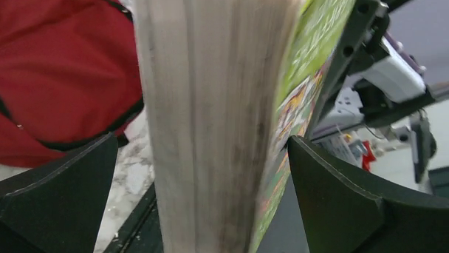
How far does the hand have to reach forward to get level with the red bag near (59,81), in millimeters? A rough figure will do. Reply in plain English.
The red bag near (59,81) is 201 mm ahead.
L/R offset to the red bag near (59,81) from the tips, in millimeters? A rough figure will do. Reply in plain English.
That's 210 mm left.
